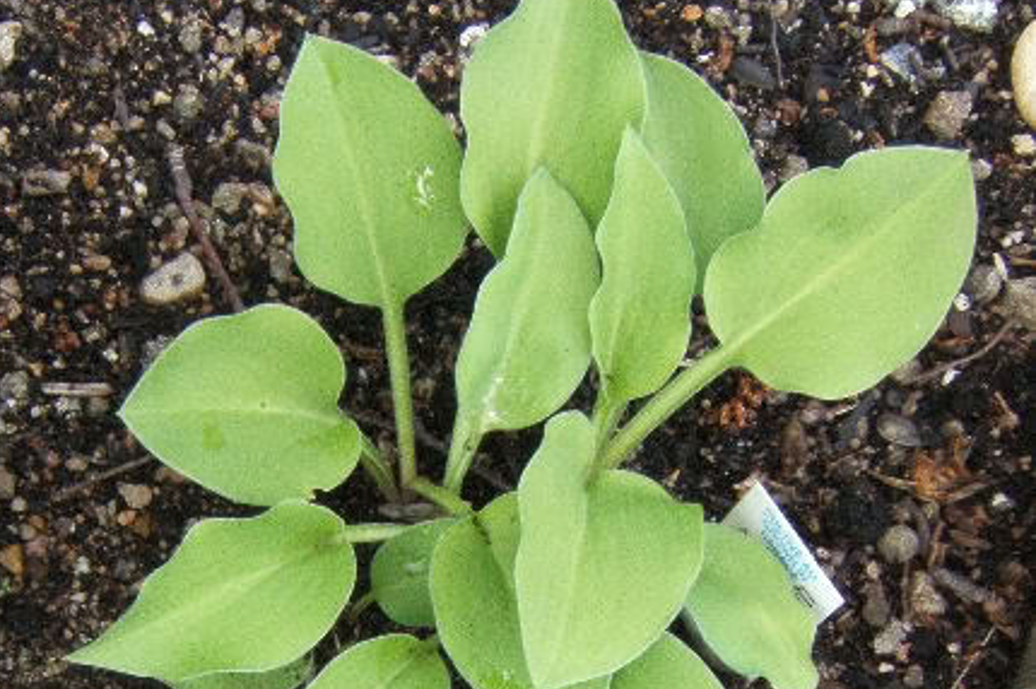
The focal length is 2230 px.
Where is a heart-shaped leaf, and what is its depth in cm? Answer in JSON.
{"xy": [528, 321], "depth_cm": 38.7}
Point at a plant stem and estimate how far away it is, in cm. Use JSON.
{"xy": [401, 389], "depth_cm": 42.0}
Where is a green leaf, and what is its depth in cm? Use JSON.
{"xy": [548, 99], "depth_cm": 39.2}
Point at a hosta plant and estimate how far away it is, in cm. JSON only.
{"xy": [579, 511], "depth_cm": 37.2}
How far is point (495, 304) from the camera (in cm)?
38.4
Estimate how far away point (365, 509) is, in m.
0.44
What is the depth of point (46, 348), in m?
0.44
